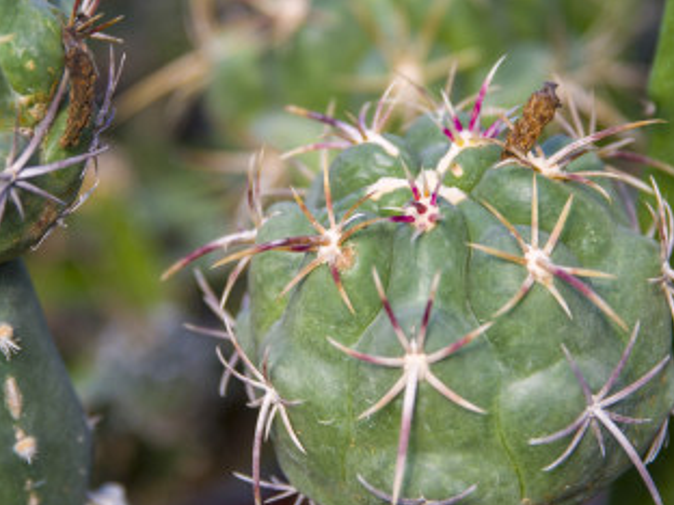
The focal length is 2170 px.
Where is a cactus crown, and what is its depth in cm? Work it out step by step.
Location: (456, 318)
Endpoints: (227, 378), (668, 262)
Apparent size = √((668 - 227)² + (378 - 262)²) = 456 px
True size ≈ 5.9 cm
Depth = focal length · true size / apparent size = 2170 · 5.9 / 456 = 28.1 cm
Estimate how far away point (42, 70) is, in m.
0.277
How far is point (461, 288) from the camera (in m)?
0.282
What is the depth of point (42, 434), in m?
0.304
